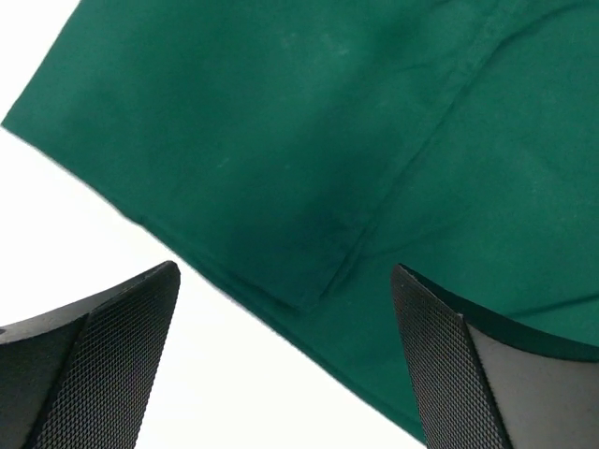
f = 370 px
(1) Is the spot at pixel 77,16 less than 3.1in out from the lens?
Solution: Nope
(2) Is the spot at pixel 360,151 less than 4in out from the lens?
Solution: Nope
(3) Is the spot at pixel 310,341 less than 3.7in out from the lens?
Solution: Nope
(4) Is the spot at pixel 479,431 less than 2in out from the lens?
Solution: Nope
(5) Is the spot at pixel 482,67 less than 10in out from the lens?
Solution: Yep
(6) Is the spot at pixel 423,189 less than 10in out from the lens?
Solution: Yep
